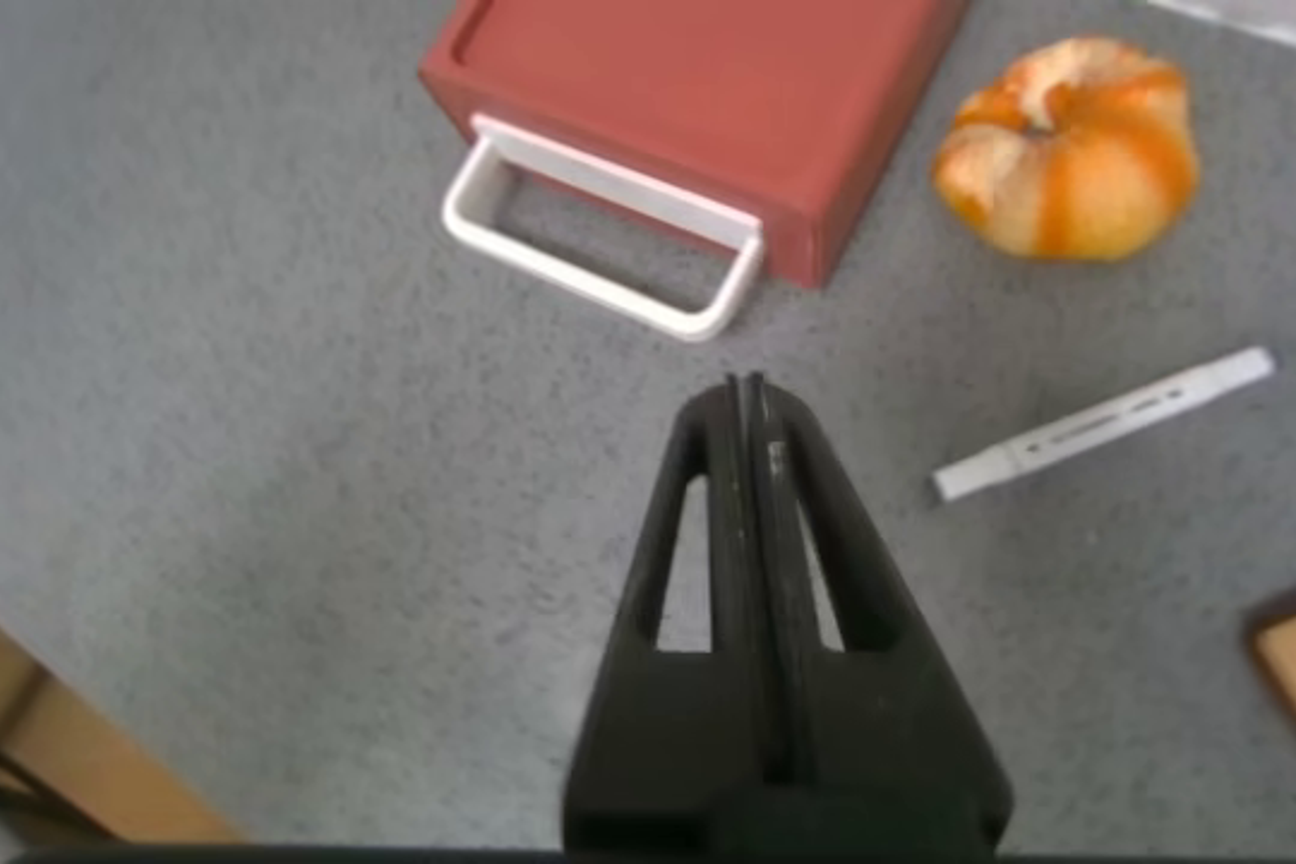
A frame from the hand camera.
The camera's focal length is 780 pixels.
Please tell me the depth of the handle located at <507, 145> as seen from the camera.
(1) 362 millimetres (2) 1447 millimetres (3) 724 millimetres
(1) 362 millimetres

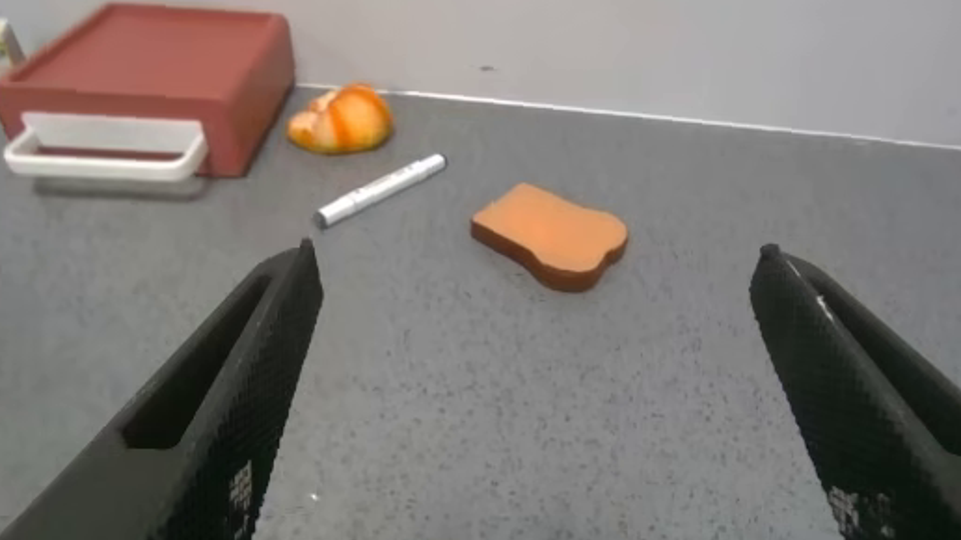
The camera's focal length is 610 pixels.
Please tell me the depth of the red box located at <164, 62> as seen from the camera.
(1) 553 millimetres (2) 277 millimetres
(1) 553 millimetres

